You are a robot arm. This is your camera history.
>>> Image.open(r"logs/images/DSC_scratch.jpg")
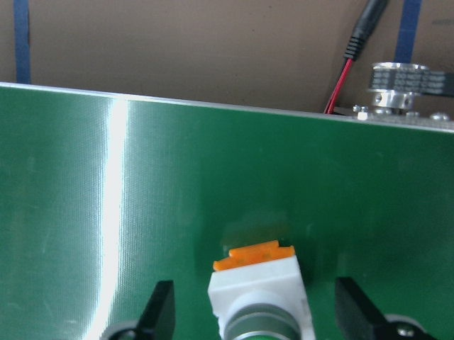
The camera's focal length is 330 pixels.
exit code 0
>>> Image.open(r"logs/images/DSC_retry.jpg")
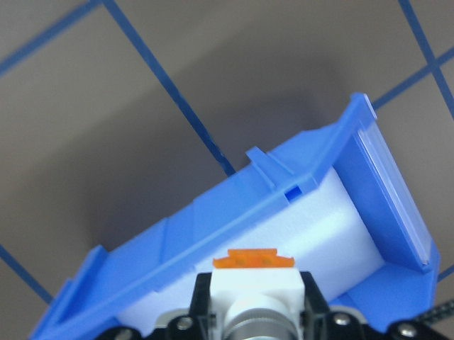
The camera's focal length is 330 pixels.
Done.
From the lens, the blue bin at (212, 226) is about 23.4 centimeters away.
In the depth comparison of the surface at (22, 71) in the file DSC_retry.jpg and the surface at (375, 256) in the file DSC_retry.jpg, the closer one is the surface at (22, 71) in the file DSC_retry.jpg.
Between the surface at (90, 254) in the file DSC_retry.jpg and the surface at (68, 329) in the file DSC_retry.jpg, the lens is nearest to the surface at (68, 329) in the file DSC_retry.jpg.
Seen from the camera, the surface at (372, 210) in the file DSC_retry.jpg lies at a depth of 33.8 centimeters.
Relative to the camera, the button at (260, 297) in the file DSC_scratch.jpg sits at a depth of 13.8 centimeters.
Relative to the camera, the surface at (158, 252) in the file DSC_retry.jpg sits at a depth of 25.8 centimeters.
